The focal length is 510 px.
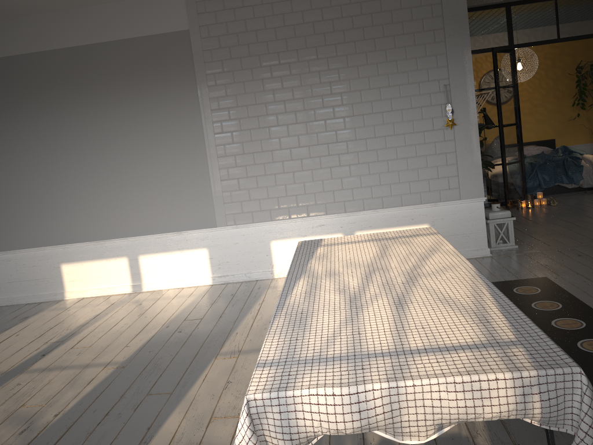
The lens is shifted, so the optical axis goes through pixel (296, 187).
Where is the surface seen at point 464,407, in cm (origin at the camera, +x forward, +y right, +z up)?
(122, 40, -52)

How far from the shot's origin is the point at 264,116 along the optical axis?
203 inches

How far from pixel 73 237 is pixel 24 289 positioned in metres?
0.83

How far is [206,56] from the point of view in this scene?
515cm

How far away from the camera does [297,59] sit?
5.08 meters

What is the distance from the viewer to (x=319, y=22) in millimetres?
5027

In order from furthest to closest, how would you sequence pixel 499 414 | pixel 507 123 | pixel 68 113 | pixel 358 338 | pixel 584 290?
pixel 507 123 > pixel 68 113 > pixel 584 290 > pixel 358 338 > pixel 499 414

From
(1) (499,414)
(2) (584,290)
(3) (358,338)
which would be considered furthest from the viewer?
(2) (584,290)

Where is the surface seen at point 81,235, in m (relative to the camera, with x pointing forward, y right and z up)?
(5.47, -2.29, -0.51)

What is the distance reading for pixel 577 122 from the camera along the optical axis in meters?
10.2

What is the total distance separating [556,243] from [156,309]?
4.07 m

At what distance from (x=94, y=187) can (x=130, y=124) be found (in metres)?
0.78

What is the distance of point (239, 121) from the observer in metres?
5.19

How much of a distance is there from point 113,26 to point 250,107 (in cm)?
163

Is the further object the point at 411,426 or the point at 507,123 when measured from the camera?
the point at 507,123

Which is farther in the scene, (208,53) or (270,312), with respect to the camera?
(208,53)

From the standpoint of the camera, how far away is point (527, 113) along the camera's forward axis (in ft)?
33.5

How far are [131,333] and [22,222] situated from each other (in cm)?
223

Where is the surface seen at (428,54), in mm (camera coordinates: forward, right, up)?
(4979, 1286, 1289)

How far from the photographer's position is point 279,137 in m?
5.20

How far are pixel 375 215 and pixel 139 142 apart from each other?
2.55 meters

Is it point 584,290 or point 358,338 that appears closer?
point 358,338

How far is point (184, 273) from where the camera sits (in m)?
5.43
